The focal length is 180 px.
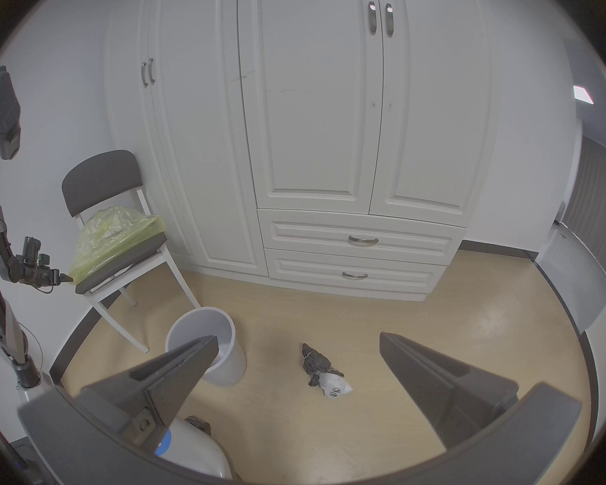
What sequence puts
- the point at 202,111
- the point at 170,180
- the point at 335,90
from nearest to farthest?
the point at 335,90 → the point at 202,111 → the point at 170,180

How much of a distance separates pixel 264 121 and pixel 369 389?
946mm

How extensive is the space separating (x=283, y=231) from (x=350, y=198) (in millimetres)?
278

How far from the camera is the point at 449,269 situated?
0.966 meters

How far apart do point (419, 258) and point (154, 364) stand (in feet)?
2.592

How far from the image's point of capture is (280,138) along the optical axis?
487mm

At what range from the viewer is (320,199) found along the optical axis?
1.895ft

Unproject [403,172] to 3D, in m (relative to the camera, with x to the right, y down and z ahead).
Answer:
(0.307, -0.213, 0.478)

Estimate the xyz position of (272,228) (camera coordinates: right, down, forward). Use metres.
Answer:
(-0.119, -0.053, 0.678)

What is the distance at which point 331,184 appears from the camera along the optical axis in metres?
0.545

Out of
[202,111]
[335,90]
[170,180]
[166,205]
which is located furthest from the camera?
[166,205]

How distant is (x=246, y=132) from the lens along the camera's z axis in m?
0.486

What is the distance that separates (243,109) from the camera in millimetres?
444

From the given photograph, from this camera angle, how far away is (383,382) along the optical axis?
0.499 meters

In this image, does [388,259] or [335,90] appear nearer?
[335,90]

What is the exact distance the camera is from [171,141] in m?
0.520

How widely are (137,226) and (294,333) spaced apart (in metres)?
0.744

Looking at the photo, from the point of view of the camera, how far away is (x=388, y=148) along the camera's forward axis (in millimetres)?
448

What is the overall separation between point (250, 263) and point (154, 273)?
78.1 cm

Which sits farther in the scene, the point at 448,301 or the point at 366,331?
the point at 448,301

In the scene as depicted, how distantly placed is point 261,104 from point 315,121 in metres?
0.170

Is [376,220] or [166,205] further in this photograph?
[166,205]

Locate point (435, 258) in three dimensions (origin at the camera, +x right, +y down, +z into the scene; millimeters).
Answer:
(541, 61, 616)
